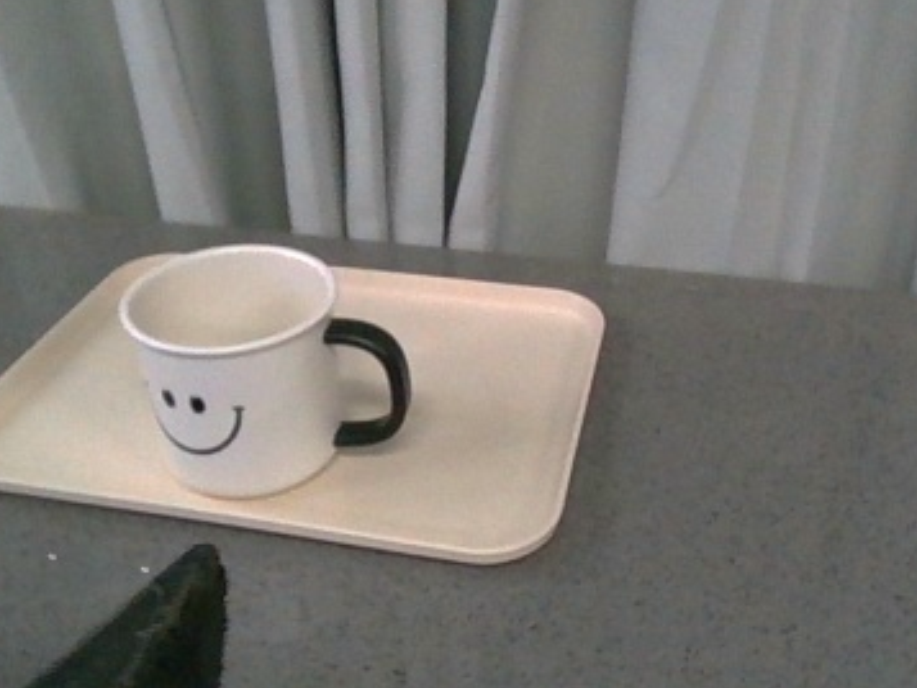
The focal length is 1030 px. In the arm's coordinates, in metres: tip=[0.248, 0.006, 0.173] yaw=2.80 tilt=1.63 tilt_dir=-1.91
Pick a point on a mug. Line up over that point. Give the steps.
Mug: pixel (268, 404)
Going straight down, the gripper lands: below the picture
Error right in the picture ≈ -0.112 m
Error up in the picture ≈ 0.309 m
Picture right, in the arm's axes = (cos(yaw), sin(yaw)) = (cos(2.80), sin(2.80)) = (-0.942, 0.335)
Picture up, in the arm's axes = (-sin(yaw), cos(yaw)) = (-0.335, -0.942)
Move = error right × picture right + error up × picture up = -0.112 × (-0.942, 0.335) + 0.309 × (-0.335, -0.942) = (0.002, -0.329) m
Goal = tip + move = (0.248, 0.006) + (0.002, -0.329) = (0.250, -0.323) m
Distance to move = √(0.002² + (-0.329)²) = 0.329 m
Lined up before the move (within 0.02 m)? 0.329 ≥ 0.02, so no
